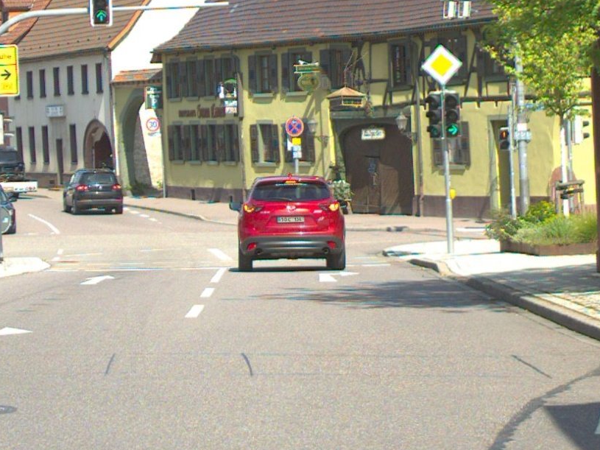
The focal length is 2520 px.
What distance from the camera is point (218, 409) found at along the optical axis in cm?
1406

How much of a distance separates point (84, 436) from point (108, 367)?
4.38 m

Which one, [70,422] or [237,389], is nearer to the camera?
[70,422]

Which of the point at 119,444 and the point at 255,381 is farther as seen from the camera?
the point at 255,381

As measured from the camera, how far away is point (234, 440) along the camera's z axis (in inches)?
496

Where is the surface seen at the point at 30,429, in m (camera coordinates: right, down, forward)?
(-1.41, 1.06, 13.15)

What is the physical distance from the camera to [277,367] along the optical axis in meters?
17.0

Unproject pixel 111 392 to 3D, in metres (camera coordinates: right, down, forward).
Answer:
(-1.14, 1.01, 15.23)

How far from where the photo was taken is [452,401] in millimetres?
14727

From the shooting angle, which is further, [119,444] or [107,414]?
[107,414]

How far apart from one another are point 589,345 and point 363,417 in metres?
6.35

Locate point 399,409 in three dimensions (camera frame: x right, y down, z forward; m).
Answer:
(0.55, 1.03, 14.21)

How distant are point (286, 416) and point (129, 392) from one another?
1.91 m

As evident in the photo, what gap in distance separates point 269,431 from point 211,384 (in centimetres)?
291

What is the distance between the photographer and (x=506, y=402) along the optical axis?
570 inches

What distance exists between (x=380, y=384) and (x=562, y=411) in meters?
1.86

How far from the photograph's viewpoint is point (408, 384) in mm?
16058

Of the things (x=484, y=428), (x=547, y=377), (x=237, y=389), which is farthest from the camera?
(x=547, y=377)

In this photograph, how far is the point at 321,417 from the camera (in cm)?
1349

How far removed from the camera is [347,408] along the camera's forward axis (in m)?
14.1

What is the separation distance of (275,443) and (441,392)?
311cm

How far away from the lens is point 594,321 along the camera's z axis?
22882mm

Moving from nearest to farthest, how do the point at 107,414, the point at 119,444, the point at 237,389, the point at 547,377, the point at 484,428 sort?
the point at 119,444 < the point at 484,428 < the point at 107,414 < the point at 237,389 < the point at 547,377
